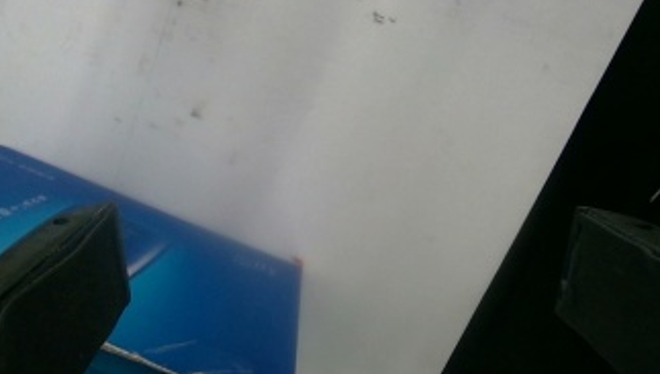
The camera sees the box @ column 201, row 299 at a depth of 23.7cm.
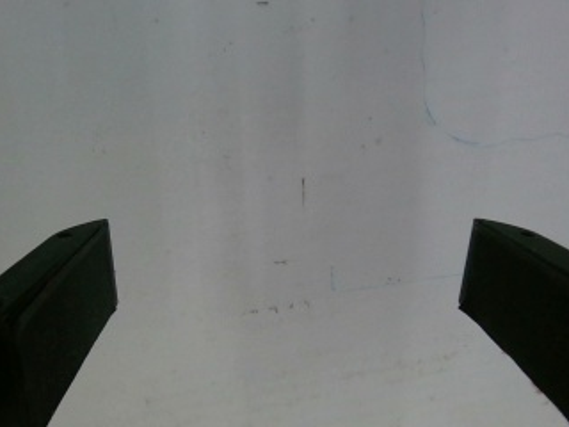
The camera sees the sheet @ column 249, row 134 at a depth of 18.6cm.
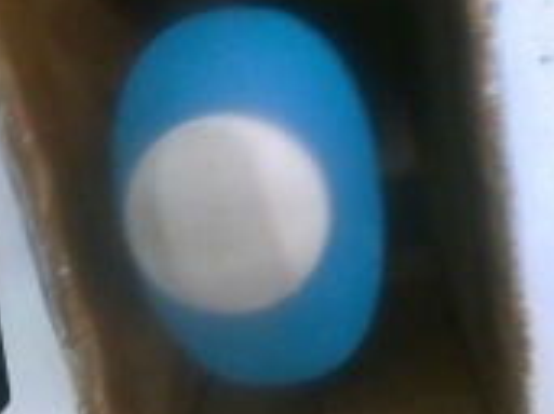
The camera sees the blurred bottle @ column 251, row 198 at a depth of 10.9cm.
